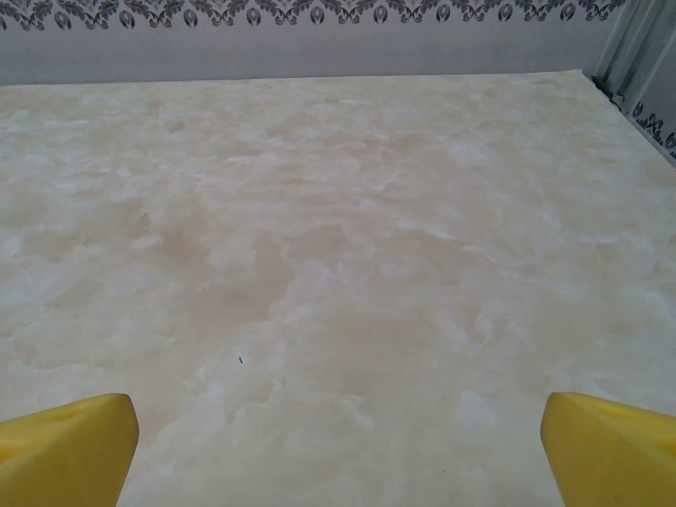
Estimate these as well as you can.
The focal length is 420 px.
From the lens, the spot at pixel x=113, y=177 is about 11.4 in away.
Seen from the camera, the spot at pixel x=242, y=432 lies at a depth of 6.8 in.
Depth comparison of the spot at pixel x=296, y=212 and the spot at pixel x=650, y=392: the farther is the spot at pixel x=296, y=212.
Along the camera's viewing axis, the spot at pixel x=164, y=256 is 9.4 in out.
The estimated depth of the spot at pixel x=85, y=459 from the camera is 3.0 in.
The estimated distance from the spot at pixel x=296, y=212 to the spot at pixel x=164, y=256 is 3.3 in.
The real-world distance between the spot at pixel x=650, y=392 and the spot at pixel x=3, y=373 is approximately 11.6 in.
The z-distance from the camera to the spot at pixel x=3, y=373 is 7.5 in.
